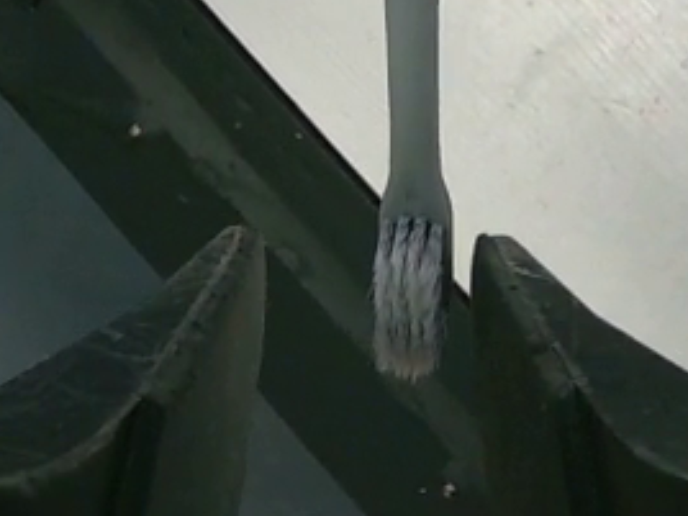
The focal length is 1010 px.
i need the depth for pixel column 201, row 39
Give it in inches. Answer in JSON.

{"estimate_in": 19.5}

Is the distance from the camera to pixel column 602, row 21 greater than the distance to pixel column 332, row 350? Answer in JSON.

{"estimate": false}

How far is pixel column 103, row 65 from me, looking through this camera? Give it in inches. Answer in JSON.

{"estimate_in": 20.7}

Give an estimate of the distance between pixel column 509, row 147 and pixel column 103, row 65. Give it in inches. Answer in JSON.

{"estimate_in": 8.8}

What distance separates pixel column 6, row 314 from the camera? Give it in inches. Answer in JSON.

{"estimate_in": 25.0}

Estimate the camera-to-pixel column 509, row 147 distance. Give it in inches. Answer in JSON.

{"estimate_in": 17.4}

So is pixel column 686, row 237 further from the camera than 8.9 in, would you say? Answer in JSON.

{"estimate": true}

